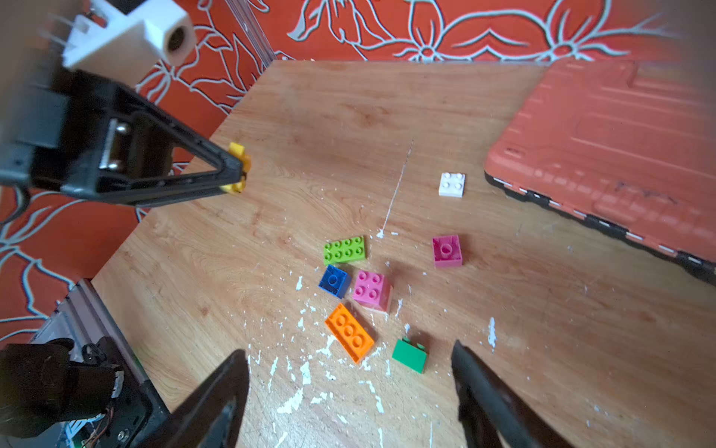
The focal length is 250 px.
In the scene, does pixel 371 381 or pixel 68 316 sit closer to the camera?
pixel 371 381

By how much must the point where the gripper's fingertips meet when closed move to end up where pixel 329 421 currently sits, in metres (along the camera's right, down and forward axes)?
(-0.025, 0.164, 0.188)

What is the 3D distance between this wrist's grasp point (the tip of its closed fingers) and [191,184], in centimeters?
15.1

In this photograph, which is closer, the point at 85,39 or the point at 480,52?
the point at 85,39

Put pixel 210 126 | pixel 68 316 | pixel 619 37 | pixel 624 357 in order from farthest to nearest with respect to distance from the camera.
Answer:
pixel 210 126 > pixel 68 316 > pixel 619 37 > pixel 624 357

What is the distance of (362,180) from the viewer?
0.432 metres

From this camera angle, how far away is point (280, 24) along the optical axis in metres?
0.690

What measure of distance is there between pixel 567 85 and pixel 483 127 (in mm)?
108

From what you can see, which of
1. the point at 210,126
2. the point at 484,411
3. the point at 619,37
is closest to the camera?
the point at 484,411

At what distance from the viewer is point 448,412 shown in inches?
9.98

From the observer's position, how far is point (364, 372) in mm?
295

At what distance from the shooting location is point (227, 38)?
705 millimetres

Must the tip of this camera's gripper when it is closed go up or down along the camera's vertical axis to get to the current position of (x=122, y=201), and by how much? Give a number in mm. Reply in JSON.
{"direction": "up", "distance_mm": 60}

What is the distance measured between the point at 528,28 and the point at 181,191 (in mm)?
565

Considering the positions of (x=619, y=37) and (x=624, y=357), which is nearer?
(x=624, y=357)

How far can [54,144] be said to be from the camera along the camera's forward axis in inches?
5.37

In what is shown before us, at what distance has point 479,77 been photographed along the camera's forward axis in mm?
457

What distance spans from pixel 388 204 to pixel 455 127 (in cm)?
17.2

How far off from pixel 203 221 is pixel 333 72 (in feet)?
1.469

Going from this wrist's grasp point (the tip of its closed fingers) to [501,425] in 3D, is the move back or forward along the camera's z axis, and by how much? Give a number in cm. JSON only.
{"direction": "back", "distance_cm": 3.0}

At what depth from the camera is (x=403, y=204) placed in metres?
0.385

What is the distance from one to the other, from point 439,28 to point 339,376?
58.9 cm

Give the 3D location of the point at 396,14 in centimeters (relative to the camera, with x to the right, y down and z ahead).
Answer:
(9.6, -39.2, 51.5)

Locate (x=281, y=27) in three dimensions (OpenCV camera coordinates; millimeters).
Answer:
(-192, -494, 694)

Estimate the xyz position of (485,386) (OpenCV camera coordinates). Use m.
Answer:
(0.039, 0.046, 0.072)

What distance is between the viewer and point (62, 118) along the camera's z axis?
139mm

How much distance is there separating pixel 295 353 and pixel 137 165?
0.271 m
